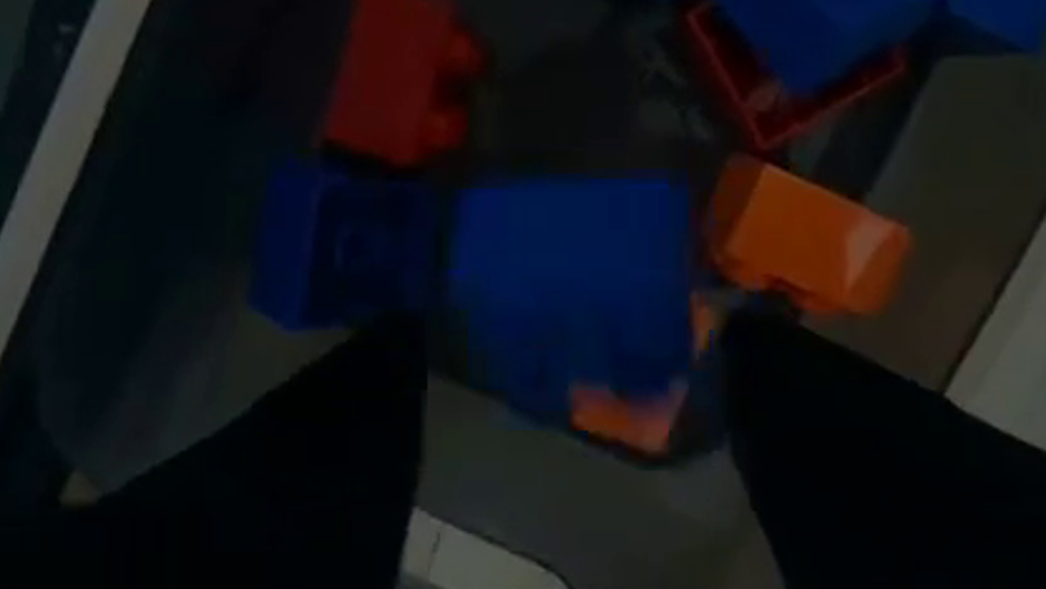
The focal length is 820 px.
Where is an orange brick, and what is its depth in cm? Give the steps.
Location: (800, 245)
Endpoints: (783, 290), (824, 192)
Span in pixels = √((824 − 783)² + (290 − 192)²) = 106 px
Real span ≈ 2.0 cm
Distance = focal length × real span ÷ span in pixels = 820 × 2.0 ÷ 106 = 15.5 cm
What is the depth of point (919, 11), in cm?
14.8
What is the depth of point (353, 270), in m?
0.16
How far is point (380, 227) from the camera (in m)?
0.17
